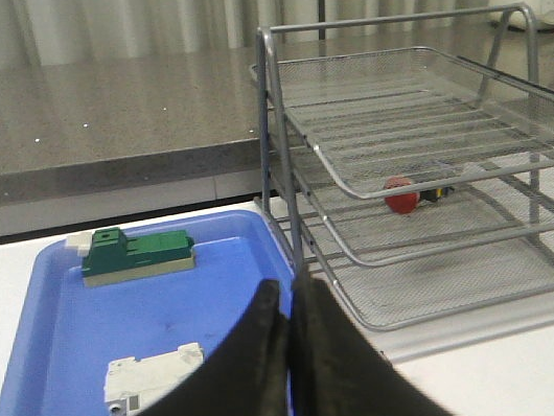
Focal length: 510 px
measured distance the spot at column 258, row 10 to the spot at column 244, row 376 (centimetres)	131
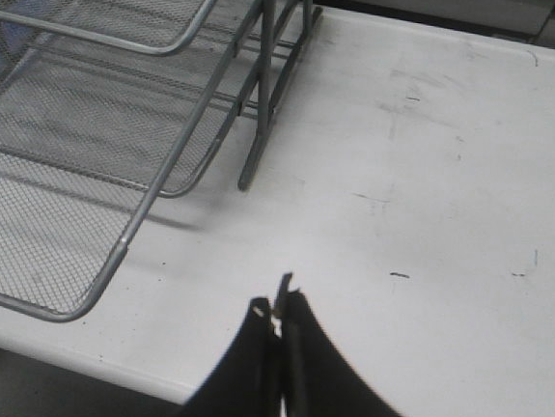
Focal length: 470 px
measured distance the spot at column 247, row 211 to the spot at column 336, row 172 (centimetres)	9
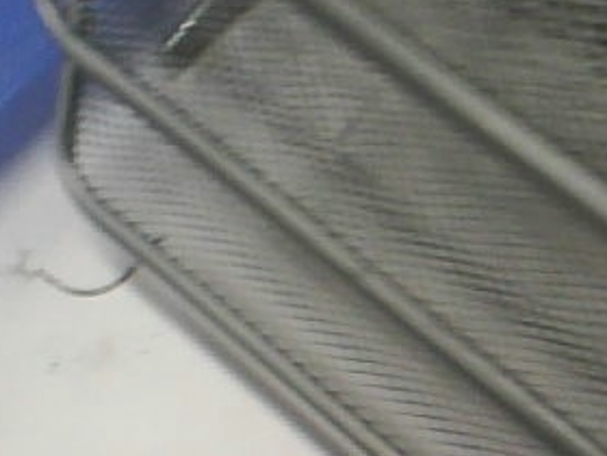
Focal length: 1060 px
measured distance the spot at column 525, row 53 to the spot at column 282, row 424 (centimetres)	14
